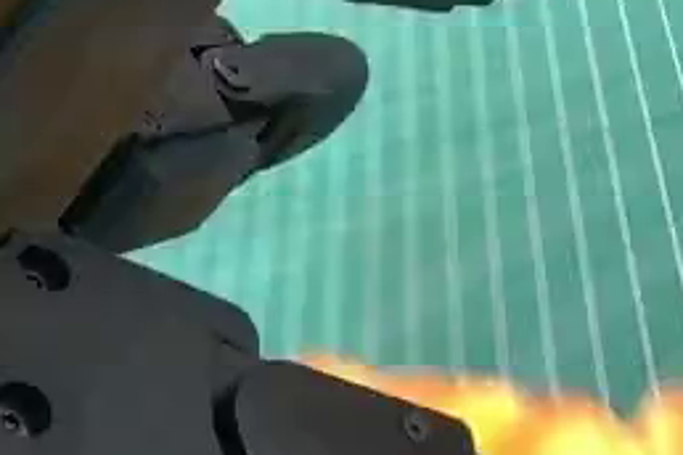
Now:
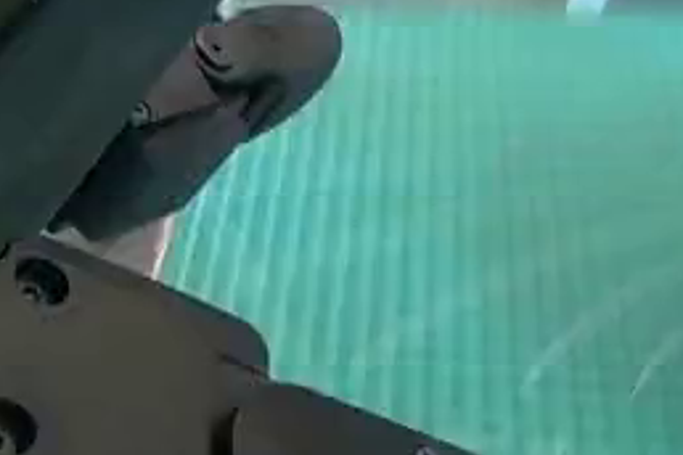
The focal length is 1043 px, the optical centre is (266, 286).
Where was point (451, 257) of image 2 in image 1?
[344, 280]
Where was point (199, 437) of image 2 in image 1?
on the gripper
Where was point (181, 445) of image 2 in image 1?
on the gripper
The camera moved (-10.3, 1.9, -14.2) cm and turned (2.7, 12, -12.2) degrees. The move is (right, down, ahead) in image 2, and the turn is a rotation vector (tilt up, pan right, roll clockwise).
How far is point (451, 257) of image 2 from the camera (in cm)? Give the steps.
Same point in image 1: (344, 280)
Lens distortion: small
Corrected for the turn = (344, 280) rotated by (-2.7, -12, 12.2) degrees = (120, 322)
Disparity in x = 120 − 451 = -331 px
Pixels from centre = 120 − 266 = -146 px
Depth = (focal length × move right − pixels from centre × move ahead) / disparity = (1043 × (-10.3) − (-146) × (-14.2)) / (-331) = (-10742.9 − 2073.2) / (-331) = -12816.1 / (-331) = 38.7 cm
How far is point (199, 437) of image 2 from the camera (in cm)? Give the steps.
Same point in image 1: it moves with the camera, so can't triangulate
Depth by eye ≈ 7.9 cm
